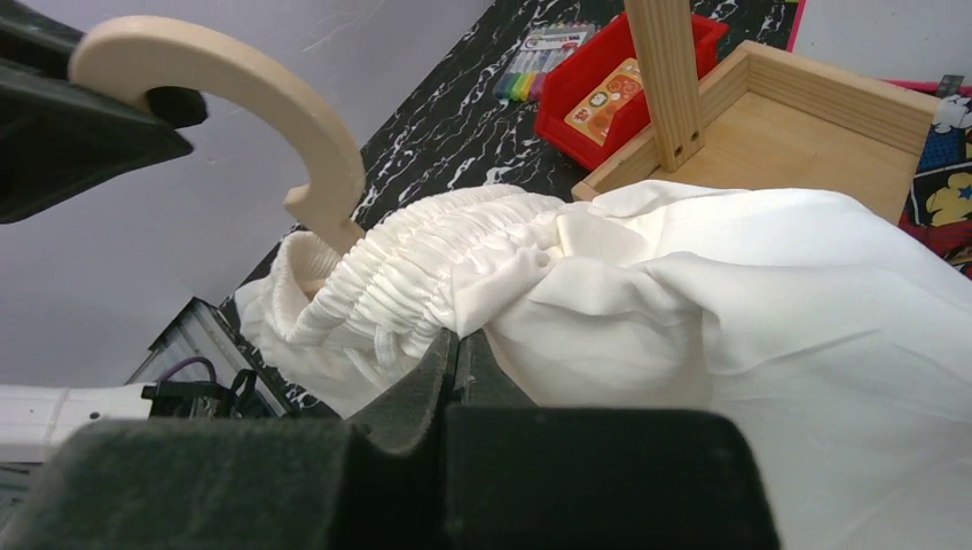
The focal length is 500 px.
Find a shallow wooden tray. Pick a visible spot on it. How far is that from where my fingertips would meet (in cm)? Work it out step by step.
Where the fingertips would meet: at (460, 339), depth: about 14.9 cm
Shallow wooden tray: at (788, 123), depth: about 47.5 cm
Forward = object depth - fingertip depth = 47.5 - 14.9 = 32.6 cm
Right of the fingertips: about 29.8 cm
Down from the fingertips: about -16.9 cm
Distance = sqrt(forward^2 + right^2 + down^2) = sqrt(32.6^2 + 29.8^2 + (-16.9)^2) = 47.3 cm
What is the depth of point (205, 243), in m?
0.699
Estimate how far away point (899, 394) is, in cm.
12.3
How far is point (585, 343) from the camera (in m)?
0.149
